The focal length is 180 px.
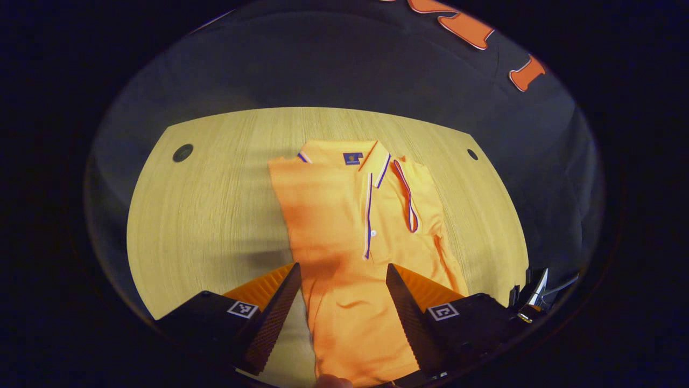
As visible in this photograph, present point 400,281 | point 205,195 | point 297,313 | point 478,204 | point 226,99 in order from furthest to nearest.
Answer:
point 478,204 > point 226,99 > point 205,195 > point 297,313 > point 400,281

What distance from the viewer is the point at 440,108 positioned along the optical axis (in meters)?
0.40

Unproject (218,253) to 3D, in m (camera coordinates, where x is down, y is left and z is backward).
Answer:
(0.089, 0.177, -0.182)

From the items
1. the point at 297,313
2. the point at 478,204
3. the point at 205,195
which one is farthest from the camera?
the point at 478,204

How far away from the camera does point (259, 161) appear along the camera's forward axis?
27.1 cm

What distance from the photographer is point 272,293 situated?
0.09 meters

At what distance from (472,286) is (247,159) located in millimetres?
524

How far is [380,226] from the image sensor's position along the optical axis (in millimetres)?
259

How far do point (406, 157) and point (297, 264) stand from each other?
0.31m

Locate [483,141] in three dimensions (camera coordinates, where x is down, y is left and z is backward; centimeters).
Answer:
(-27.6, -61.0, -53.1)

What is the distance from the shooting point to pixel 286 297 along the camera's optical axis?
0.10m

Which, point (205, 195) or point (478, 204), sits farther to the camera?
point (478, 204)

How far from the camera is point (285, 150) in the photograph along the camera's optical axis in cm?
29.6

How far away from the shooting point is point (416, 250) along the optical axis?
0.822 feet

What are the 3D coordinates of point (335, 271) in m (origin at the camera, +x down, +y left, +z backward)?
(0.111, 0.012, -0.210)

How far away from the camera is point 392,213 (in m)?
0.28

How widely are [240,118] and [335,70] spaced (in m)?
0.25

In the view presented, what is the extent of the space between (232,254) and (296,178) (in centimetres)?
16.5

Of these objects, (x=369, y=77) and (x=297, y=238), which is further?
(x=369, y=77)

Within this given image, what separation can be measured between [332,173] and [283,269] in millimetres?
192

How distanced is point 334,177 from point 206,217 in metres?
0.22

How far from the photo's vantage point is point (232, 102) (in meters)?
0.30
